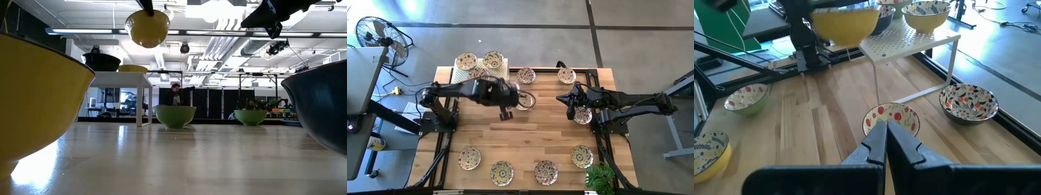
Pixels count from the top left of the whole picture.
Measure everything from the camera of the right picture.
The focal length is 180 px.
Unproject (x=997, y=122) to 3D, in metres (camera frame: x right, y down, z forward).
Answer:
(0.295, 0.057, 0.406)

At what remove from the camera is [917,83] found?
0.552 meters

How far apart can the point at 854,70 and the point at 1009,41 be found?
264.0 centimetres

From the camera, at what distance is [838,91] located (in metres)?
0.569

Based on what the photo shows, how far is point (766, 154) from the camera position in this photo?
417 mm

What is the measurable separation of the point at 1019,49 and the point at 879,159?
112.15 inches

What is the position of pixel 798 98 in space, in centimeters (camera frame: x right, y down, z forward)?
(-23.3, 0.4, 56.7)

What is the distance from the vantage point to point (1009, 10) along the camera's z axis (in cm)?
308.6

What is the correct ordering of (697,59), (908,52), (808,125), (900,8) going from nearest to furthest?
(908,52) < (808,125) < (900,8) < (697,59)

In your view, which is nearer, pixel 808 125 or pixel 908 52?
pixel 908 52

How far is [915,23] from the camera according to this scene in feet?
1.391

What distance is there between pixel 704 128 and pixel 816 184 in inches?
26.70

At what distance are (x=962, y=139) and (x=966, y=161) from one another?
0.166 feet

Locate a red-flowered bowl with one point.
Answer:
[891, 117]

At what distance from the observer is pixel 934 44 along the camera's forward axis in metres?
0.414

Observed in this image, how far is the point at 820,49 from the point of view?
69.7cm

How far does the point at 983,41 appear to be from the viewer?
8.041 feet
